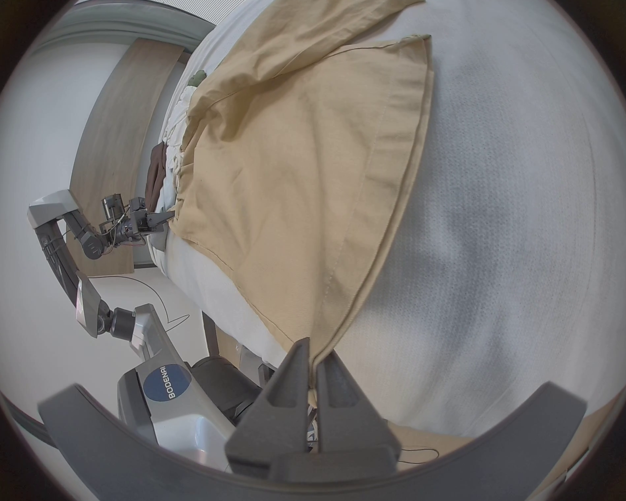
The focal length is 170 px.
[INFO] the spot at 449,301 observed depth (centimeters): 8.0
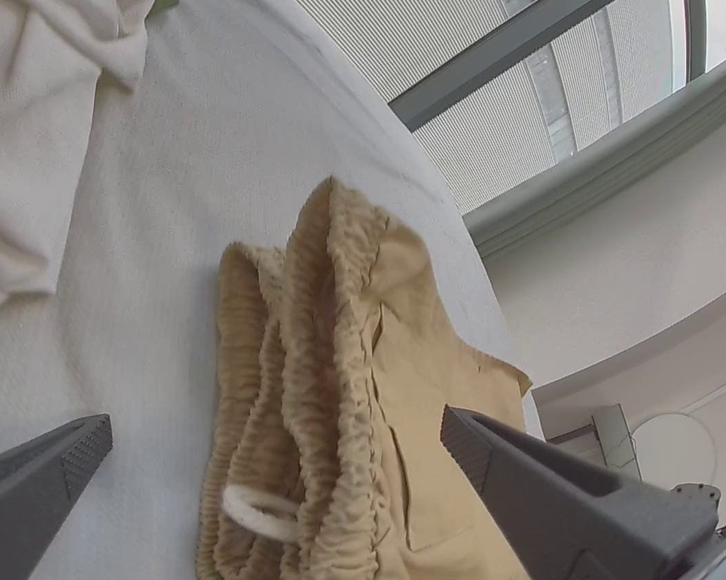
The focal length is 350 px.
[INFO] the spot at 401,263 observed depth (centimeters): 16.4
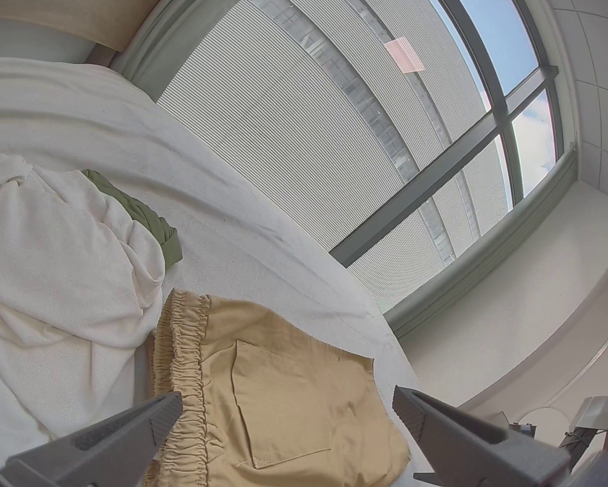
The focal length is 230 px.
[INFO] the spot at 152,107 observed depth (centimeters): 67.1
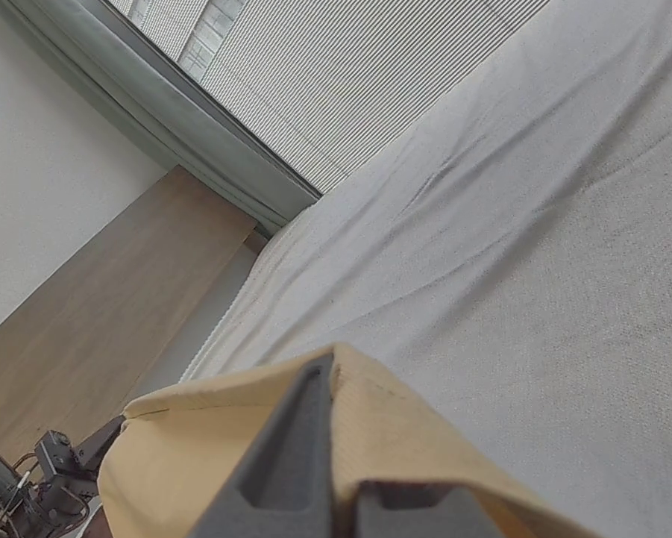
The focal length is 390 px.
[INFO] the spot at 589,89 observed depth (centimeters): 35.4
